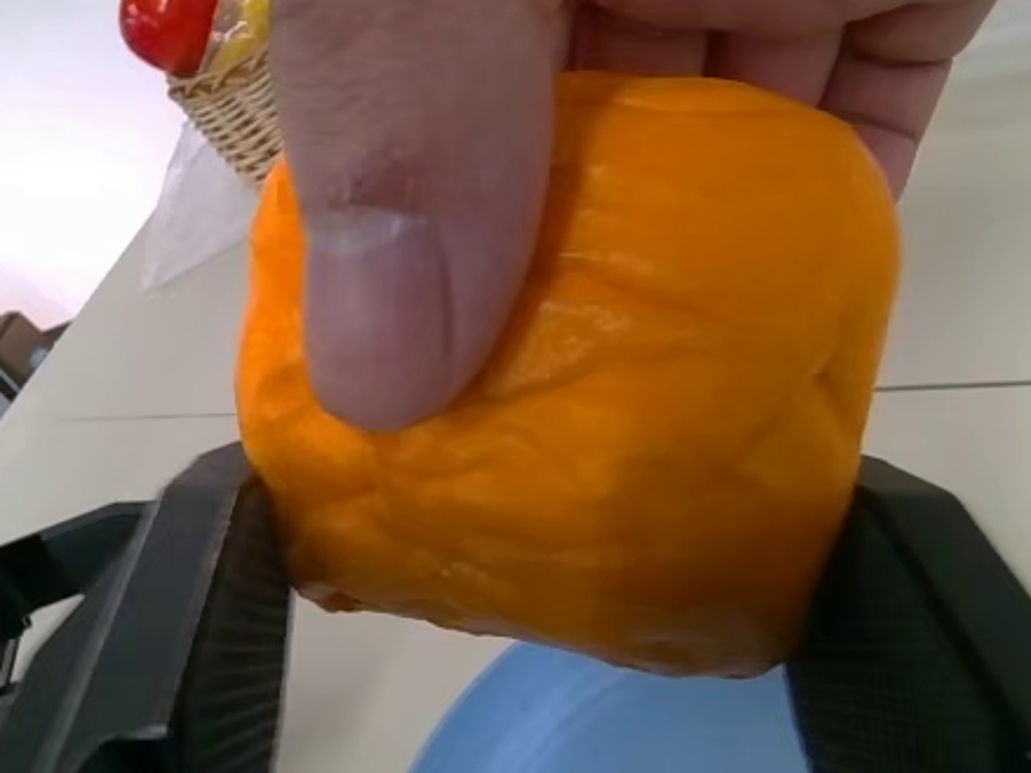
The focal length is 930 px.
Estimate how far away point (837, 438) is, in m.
0.073
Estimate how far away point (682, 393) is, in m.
0.070
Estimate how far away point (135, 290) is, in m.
0.719
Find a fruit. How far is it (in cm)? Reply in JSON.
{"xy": [625, 499], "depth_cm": 7.0}
